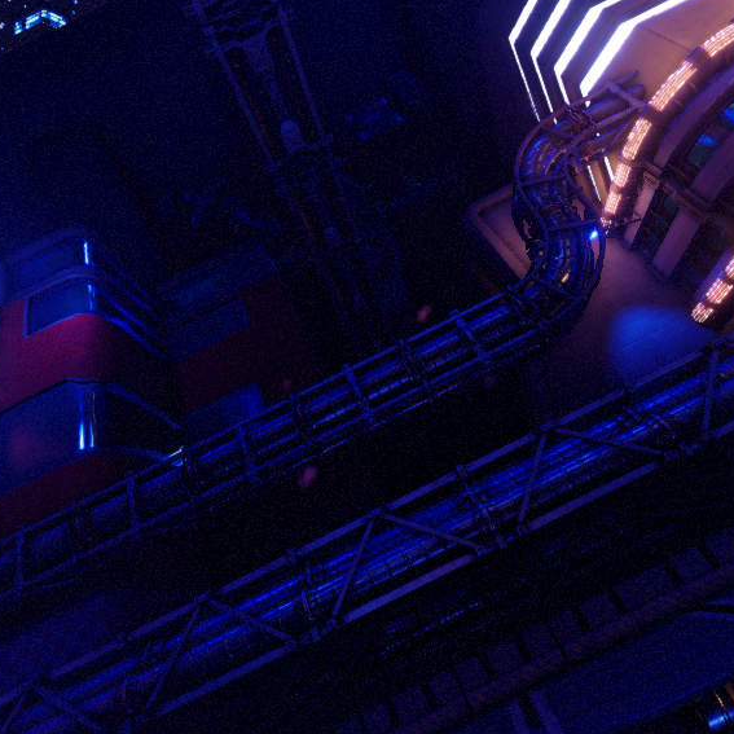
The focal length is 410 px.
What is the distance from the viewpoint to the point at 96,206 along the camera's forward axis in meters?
53.1

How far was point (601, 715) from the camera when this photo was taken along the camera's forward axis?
19.9 ft

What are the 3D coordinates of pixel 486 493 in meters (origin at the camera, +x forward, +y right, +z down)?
(11.23, 3.29, 3.52)

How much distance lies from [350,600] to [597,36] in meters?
30.5

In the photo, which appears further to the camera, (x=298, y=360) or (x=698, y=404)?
(x=298, y=360)

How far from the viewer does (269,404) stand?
2909 centimetres

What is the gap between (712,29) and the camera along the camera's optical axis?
20281mm

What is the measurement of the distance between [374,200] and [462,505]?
5311cm

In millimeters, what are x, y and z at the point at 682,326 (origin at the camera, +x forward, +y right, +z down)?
(22054, 16982, -2109)

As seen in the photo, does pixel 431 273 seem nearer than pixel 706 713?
No

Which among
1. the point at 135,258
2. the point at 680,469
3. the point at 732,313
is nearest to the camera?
the point at 680,469

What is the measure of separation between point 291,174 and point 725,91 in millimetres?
18859

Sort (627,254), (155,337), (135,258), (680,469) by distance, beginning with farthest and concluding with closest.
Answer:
(135,258), (155,337), (627,254), (680,469)

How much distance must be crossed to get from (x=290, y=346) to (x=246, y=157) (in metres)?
42.0

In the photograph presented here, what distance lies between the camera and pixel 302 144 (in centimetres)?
1617

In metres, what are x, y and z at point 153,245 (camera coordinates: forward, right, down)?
(53.35, -26.86, -15.19)

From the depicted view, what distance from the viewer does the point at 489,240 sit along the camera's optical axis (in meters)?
27.4

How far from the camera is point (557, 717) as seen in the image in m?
6.67

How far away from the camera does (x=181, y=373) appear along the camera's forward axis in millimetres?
32329

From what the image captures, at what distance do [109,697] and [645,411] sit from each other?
15922 millimetres

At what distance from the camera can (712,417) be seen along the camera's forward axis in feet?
33.4

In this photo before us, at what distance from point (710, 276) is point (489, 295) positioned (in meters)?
13.3
